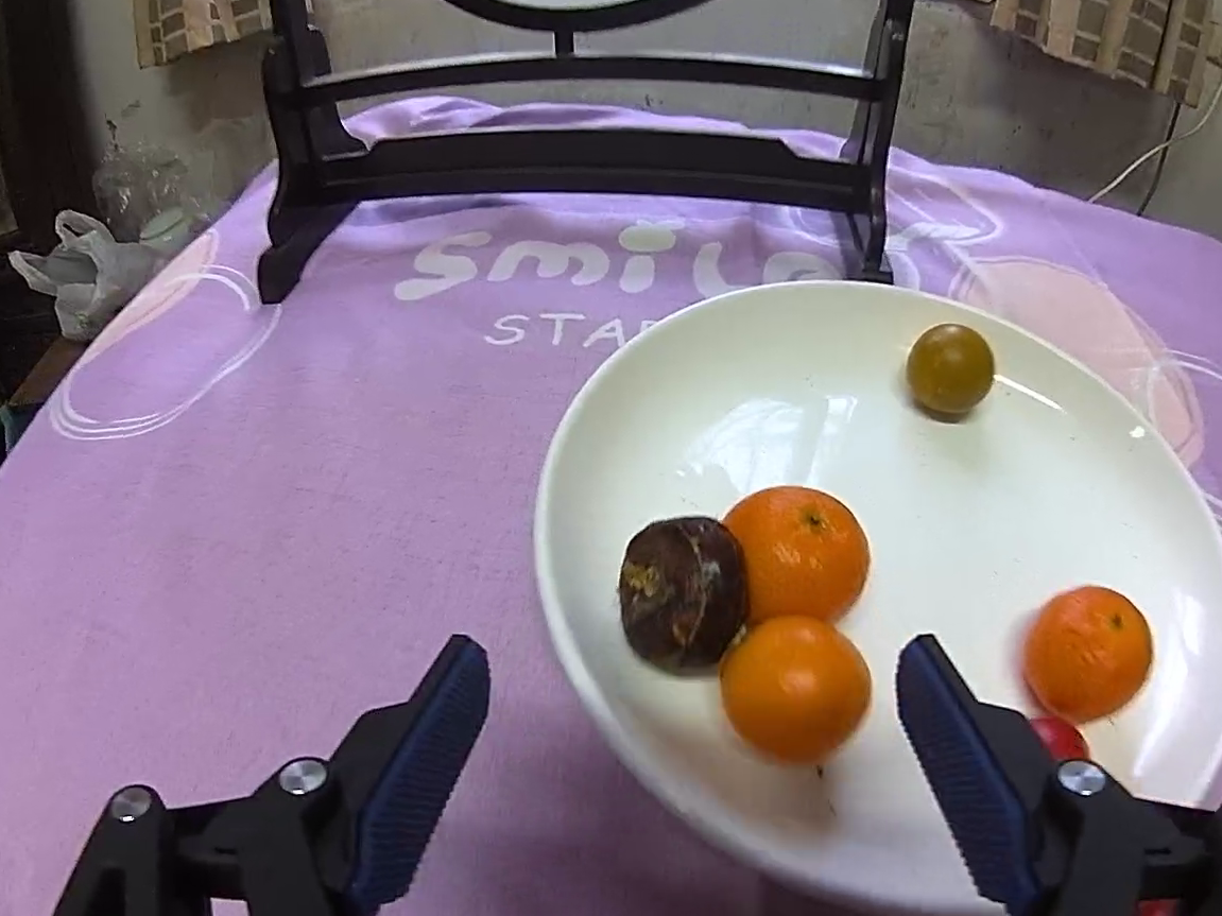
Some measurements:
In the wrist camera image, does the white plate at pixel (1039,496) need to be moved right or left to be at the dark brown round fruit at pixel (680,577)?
Left.
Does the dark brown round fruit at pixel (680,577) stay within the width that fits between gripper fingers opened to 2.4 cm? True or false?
False.
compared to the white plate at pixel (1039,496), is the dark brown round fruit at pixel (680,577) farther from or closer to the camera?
Closer.
